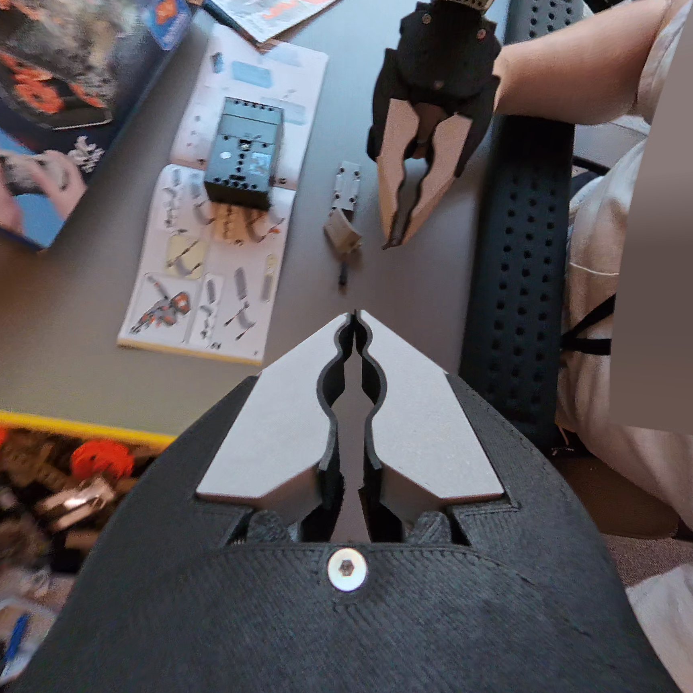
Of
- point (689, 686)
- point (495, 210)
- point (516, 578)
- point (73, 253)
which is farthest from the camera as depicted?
point (495, 210)

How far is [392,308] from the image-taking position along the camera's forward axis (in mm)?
329

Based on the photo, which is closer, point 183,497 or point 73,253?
point 183,497

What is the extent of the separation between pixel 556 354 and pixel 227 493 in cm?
34.7

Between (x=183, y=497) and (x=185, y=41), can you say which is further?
(x=185, y=41)

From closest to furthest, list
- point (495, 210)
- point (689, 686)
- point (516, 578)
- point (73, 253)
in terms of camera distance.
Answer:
point (516, 578) < point (689, 686) < point (73, 253) < point (495, 210)

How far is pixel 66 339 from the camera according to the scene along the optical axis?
0.29m

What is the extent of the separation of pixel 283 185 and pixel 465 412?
1.068ft

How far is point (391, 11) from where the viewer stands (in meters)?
0.40

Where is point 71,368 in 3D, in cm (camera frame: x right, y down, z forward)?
(-23.3, 1.9, 28.4)

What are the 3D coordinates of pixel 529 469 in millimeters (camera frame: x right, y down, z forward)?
(39, 26, 68)

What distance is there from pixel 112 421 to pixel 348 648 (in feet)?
1.02

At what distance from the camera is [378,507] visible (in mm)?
287

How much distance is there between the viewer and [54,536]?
23.6cm

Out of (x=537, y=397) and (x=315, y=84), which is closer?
(x=537, y=397)

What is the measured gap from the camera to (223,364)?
30.0cm

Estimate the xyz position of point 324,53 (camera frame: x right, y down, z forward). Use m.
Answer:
(-0.024, -0.340, 0.376)

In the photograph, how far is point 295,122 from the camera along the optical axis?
35.1cm

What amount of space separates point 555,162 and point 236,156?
34.9 cm

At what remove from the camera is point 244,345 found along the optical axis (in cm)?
30.5

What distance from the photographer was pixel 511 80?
31.1 centimetres

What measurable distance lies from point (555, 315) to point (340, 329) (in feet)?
0.99

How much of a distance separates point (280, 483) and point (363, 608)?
2.8 centimetres
